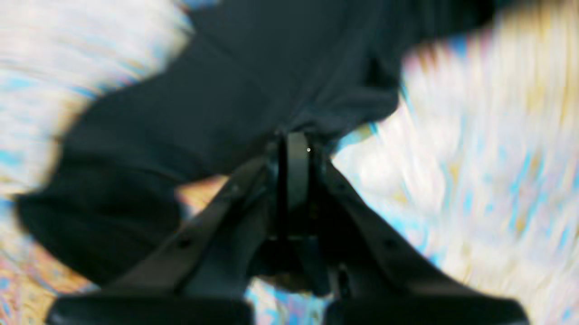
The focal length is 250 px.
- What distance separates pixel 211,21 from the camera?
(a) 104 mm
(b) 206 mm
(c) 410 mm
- b
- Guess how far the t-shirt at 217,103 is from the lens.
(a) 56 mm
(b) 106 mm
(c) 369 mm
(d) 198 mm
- d
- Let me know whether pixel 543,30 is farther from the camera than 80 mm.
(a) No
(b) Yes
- b
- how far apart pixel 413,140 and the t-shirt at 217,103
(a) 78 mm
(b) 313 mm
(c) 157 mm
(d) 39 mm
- c
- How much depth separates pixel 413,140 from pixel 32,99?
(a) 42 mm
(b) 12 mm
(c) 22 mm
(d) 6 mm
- a
